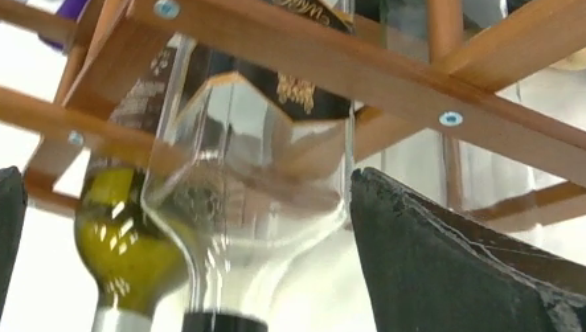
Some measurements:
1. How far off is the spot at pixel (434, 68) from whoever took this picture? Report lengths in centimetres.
The range from the camera to the spot at pixel (434, 68) is 20.0 cm.
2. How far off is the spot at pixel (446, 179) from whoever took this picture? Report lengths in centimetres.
The range from the camera to the spot at pixel (446, 179) is 29.3 cm.
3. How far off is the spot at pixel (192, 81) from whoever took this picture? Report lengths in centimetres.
The range from the camera to the spot at pixel (192, 81) is 21.4 cm.
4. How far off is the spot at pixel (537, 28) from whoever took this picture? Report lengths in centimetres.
The range from the camera to the spot at pixel (537, 28) is 17.7 cm.
